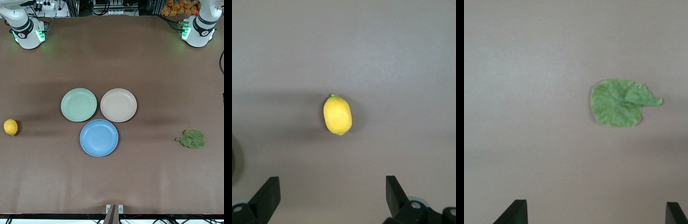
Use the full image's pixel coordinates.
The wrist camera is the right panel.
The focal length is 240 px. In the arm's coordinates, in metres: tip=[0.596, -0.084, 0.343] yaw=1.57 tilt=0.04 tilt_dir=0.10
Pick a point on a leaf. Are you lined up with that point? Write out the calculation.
Leaf: pixel (621, 102)
Going straight down, the gripper lands at: (606, 133)
Gap right in the image ≈ 0.033 m
Gap up in the image ≈ 0.066 m
Image right, in the arm's axes = (cos(yaw), sin(yaw)) = (cos(1.57), sin(1.57)) = (0.001, 1.000)
Image up, in the arm's axes = (-sin(yaw), cos(yaw)) = (-1.000, 0.001)
Move = gap right · image right + gap up · image up = 0.033 · (0.001, 1.000) + 0.066 · (-1.000, 0.001) = (-0.066, 0.033) m
New position = tip + move = (0.596, -0.084) + (-0.066, 0.033) = (0.530, -0.051) m
Distance to move = √((-0.066)² + 0.033²) = 0.074 m
Lined up (within 0.02 m)? 0.074 ≥ 0.02, so no
